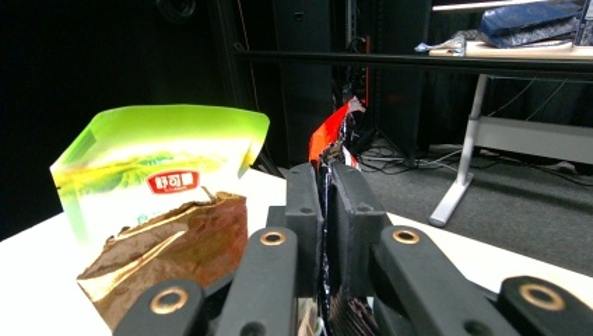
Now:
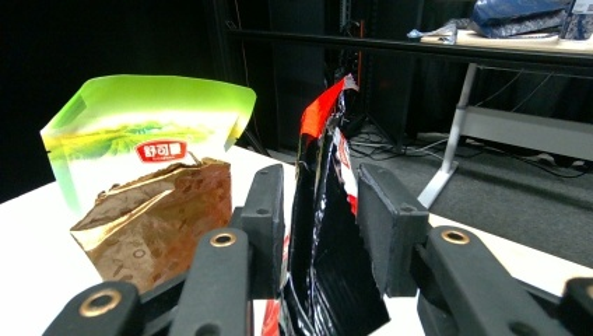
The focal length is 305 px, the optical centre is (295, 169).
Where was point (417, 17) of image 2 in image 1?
[424, 30]
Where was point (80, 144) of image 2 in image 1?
[90, 179]
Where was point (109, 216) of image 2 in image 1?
[118, 262]
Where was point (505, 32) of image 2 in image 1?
[516, 42]
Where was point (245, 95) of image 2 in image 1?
[257, 121]
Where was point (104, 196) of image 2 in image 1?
[112, 242]
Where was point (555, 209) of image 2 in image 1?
[582, 220]
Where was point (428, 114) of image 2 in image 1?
[439, 125]
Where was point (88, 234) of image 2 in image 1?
[96, 283]
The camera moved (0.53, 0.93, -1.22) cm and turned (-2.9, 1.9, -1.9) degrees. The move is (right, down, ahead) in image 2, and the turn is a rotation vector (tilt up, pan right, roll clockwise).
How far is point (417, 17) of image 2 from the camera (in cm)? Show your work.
Match in image 1: (424, 30)
Lens distortion: small
With the camera's turn undone = (424, 30) rotated by (2.9, -1.9, 1.9) degrees = (420, 17)
Parallax in x = 420 - 417 = 3 px, too small to triangulate
Depth ≈ 126.7 cm
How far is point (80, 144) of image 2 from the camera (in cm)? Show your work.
Match in image 1: (90, 179)
Lens distortion: small
With the camera's turn undone = (90, 179) rotated by (2.9, -1.9, 1.9) degrees = (75, 156)
Parallax in y = 156 - 144 = 12 px
Pixels from centre = 156 - 169 = -13 px
Depth = (focal length * move down - pixels from centre * move ahead) / parallax = (305 * 0.93 - (-13) * (-1.22)) / 12 = (283.65 - 15.86) / 12 = 267.79 / 12 = 22.3 cm
